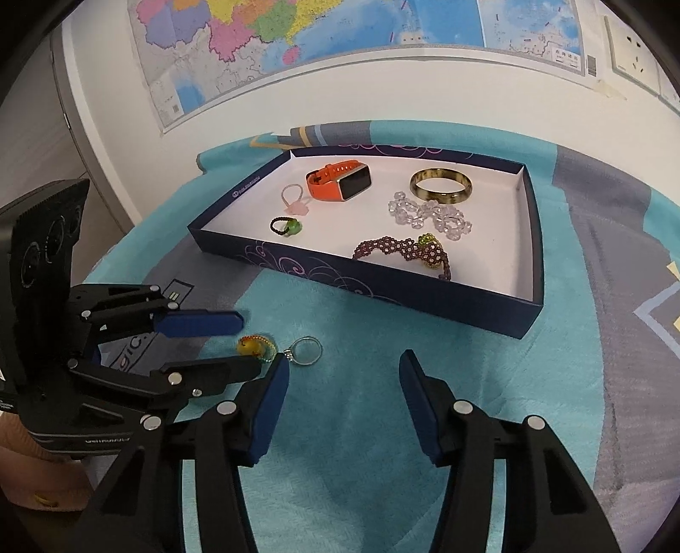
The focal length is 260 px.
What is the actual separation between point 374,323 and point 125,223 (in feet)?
4.893

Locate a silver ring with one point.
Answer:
(305, 350)

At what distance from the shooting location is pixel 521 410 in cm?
9.6

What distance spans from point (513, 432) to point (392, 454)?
5.7 cm

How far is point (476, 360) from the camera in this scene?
12.0 centimetres

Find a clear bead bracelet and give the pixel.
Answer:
(429,215)

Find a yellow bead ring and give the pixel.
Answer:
[253, 346]

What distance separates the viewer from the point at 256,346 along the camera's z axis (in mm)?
144

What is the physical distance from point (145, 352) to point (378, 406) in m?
0.189

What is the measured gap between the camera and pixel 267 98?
0.344m

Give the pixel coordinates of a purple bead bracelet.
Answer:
(404, 251)

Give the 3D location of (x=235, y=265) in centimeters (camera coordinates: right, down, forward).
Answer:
(-9.5, -2.5, 21.6)

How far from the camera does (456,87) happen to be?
22.5cm

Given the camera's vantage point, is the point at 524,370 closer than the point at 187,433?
No

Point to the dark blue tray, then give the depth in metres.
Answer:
[429, 293], 0.130 metres

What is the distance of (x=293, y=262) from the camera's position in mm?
172

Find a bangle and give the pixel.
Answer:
(441, 184)

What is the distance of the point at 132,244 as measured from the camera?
325mm

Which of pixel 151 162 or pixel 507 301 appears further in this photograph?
pixel 151 162

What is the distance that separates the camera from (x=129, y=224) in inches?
39.89

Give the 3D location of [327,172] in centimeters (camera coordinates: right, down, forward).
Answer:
(-1.6, -13.5, 27.0)

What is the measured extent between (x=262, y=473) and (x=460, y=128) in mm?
381

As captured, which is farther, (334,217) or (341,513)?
(334,217)
